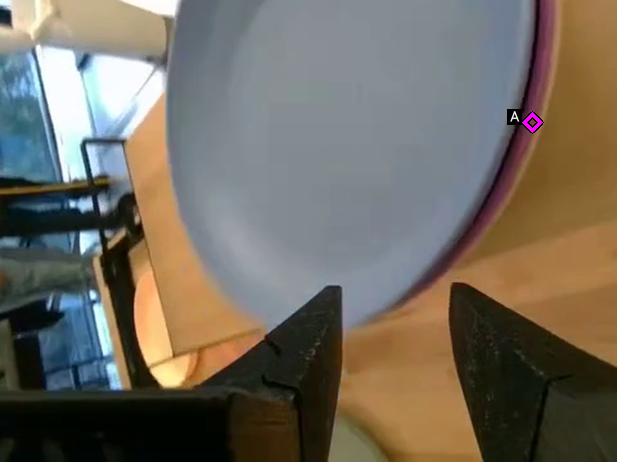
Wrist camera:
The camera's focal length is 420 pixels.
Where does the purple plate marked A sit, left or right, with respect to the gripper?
right

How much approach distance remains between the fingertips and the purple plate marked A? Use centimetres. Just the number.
1.9

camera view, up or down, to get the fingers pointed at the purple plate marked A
up

